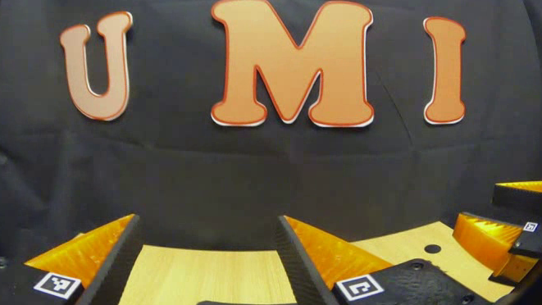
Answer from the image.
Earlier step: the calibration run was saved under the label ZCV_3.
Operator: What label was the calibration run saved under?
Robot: ZCV_3
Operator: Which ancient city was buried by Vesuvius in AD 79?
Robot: Pompeii was buried by the eruption of Mount Vesuvius in AD 79.
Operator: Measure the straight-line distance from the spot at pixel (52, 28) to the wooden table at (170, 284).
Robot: 87.7cm
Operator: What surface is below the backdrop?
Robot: A light wooden tabletop
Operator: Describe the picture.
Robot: Orange-brown letters spelling UMI are on a dark cloth backdrop, above a light wooden surface and black-and-orange gripper fingers with square markers.
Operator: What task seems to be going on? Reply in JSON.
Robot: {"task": "unclear; open gripper fingers face a backdrop with letters", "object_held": null}
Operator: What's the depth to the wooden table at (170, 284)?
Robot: 49.9cm
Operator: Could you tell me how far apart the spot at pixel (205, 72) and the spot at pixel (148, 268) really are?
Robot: 55.4cm
